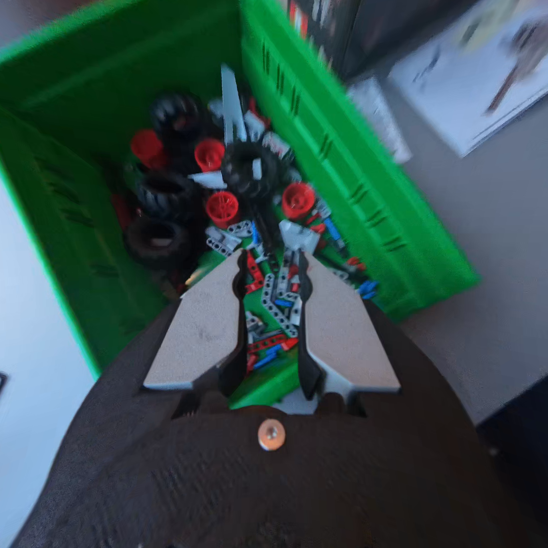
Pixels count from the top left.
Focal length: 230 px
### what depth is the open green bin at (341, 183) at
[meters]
0.191

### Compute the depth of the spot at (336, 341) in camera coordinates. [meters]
0.075

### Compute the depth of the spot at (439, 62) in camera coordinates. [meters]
0.262

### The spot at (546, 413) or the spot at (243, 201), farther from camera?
spot at (546, 413)

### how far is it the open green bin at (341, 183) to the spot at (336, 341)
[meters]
0.155

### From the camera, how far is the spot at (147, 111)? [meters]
0.217

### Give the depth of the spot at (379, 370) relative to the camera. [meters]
0.067

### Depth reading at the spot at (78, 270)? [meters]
0.147

